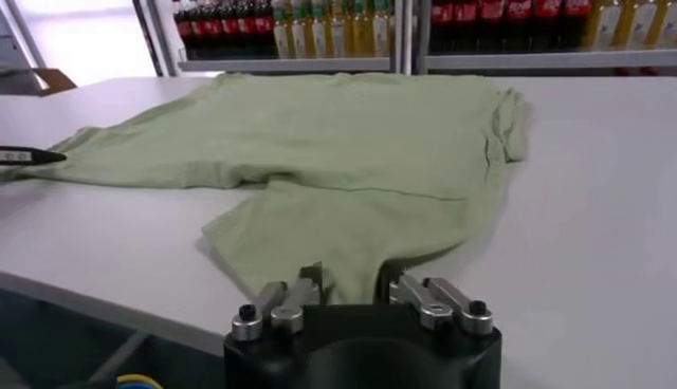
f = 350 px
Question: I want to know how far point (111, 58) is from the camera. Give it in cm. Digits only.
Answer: 239.7

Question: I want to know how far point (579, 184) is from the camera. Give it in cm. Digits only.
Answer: 29.5

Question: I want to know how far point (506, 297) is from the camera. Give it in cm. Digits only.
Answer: 20.5

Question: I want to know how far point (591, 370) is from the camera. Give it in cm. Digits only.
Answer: 16.6

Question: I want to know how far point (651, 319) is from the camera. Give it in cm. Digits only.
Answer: 18.4

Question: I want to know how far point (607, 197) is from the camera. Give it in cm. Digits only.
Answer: 27.7

